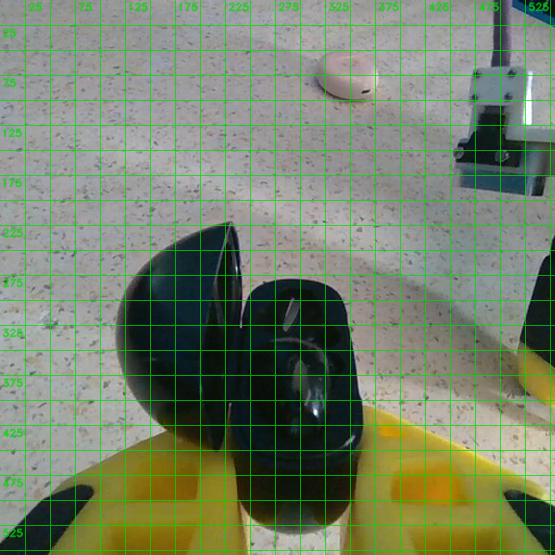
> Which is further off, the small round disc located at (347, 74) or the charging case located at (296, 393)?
small round disc
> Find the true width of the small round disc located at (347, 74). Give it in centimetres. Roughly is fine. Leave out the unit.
5
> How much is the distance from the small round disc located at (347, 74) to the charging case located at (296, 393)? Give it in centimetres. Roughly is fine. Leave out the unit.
34
